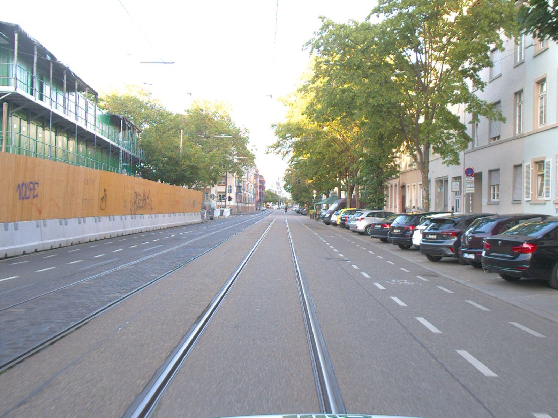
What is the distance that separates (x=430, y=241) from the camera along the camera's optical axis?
56.2 feet

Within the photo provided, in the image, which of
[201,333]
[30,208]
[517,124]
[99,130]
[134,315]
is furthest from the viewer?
[99,130]

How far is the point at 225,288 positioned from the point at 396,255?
11206mm

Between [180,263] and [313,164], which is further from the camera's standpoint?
[313,164]

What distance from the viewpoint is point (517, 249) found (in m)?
11.7

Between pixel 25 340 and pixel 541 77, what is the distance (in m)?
23.0

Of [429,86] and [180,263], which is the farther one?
[429,86]

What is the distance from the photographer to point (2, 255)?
54.8 ft

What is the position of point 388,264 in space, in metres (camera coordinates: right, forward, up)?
(3.34, 17.11, -1.63)

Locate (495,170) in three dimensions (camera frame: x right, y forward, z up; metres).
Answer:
(11.09, 28.47, 1.90)

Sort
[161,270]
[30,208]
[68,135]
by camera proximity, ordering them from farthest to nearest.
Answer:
[68,135] → [30,208] → [161,270]

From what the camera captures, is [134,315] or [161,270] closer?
[134,315]

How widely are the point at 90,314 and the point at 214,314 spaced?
1.80 m

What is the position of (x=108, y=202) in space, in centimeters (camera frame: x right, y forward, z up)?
(-804, 2690, 27)

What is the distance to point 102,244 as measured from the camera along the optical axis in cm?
2413

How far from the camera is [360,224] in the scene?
34.3 metres

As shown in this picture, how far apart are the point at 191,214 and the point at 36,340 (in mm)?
45134

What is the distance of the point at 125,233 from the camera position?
29.4 meters

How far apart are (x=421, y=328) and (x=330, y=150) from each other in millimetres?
39858

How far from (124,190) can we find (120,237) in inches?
94.2

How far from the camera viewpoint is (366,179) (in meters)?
36.8

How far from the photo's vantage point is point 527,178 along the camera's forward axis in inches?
968

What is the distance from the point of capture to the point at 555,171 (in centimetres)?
2230
